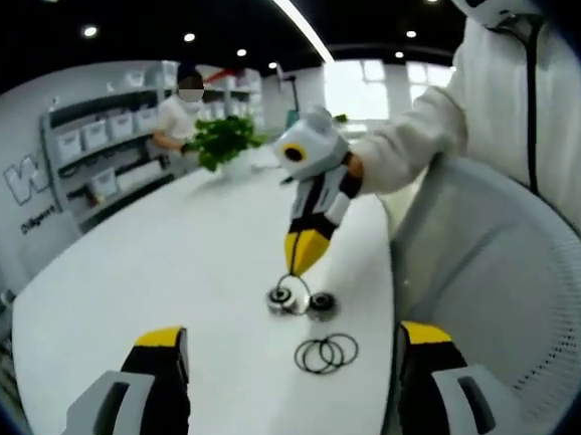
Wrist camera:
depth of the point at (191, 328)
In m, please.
Depth: 0.245m.
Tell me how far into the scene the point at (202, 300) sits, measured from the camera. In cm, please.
I'd say 29.4cm.
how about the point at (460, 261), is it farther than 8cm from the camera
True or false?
True.
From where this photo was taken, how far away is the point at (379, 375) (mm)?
Depth: 162mm.
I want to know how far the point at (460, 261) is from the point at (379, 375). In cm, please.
Roughly 15.8cm in a straight line.
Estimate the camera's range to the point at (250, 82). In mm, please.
3935mm.
